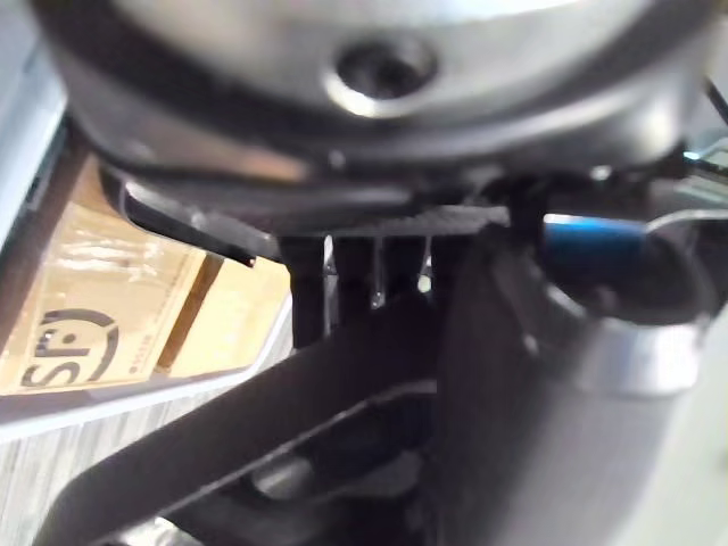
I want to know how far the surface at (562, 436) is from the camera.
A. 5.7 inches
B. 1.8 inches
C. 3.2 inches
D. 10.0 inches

B. 1.8 inches

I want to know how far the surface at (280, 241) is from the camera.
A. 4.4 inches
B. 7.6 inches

A. 4.4 inches

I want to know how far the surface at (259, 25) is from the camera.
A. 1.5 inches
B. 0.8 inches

A. 1.5 inches

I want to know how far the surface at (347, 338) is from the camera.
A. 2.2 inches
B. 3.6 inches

B. 3.6 inches

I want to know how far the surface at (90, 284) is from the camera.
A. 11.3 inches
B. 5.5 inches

A. 11.3 inches

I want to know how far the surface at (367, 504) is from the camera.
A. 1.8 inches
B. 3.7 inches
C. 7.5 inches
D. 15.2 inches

B. 3.7 inches

